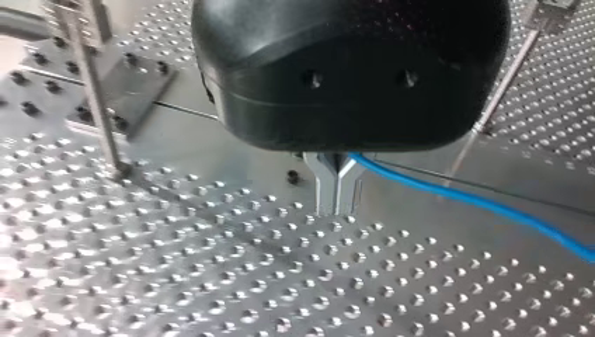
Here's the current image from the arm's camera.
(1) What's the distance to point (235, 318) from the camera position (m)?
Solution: 0.250 m
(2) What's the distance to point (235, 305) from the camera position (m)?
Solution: 0.255 m
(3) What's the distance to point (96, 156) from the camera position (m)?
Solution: 0.315 m
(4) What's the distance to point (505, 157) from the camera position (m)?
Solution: 0.384 m
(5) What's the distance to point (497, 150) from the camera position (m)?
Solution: 0.388 m
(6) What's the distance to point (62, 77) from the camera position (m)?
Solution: 0.367 m
